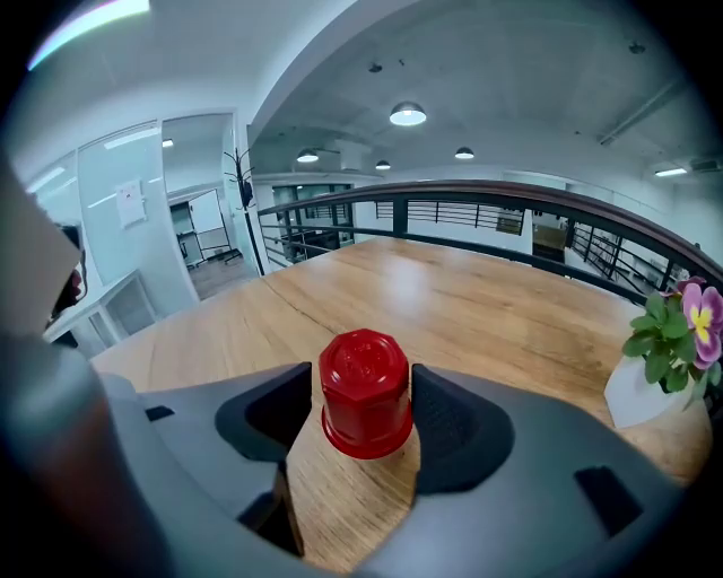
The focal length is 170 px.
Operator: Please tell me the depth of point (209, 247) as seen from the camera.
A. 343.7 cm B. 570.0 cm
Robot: A
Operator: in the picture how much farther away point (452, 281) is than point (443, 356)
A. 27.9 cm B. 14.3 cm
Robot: B
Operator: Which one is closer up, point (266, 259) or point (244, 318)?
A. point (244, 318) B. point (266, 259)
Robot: A
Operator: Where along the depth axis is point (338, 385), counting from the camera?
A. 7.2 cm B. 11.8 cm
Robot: A
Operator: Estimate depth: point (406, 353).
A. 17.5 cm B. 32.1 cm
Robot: A
